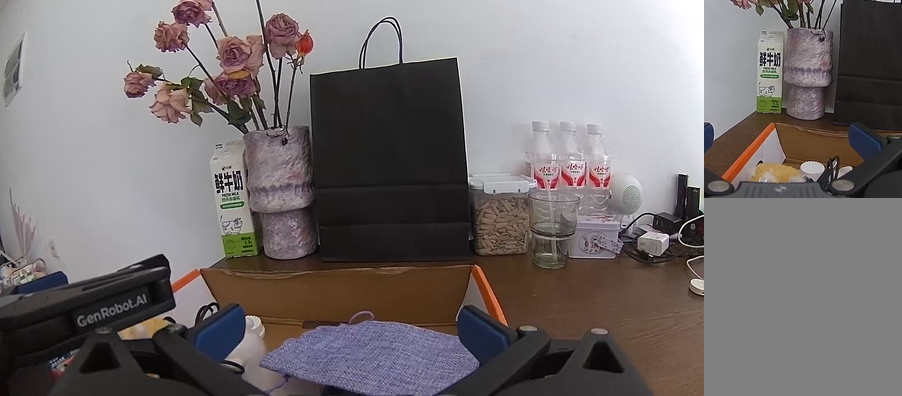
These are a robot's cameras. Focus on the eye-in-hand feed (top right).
* **spatial distance the milk carton at (769, 72) to the white bottle at (812, 167):** 33.7 cm
* **the milk carton at (769, 72) grasp width:** 7.1 cm
* **the milk carton at (769, 72) end-to-end length:** 23.4 cm
* **the milk carton at (769, 72) or the white bottle at (812, 167) nearer camera:** the white bottle
